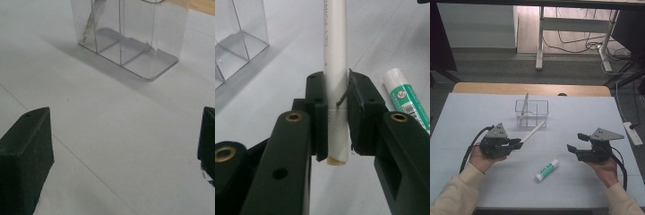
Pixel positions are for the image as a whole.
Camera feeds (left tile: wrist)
1. i need the depth for the spot at (165, 37)
Answer in a sentence.
It's about 24.1 cm away.
2. Quick one: depth of the spot at (82, 90)? Answer in a sentence.
That's 26.4 cm.
3. What's the length of the vector from the spot at (82, 90) to the spot at (149, 97)? Tell me briefly.
Looks like 7.0 cm.
4. Depth to the spot at (144, 41), please. Tell me briefly.
Somewhere near 23.9 cm.
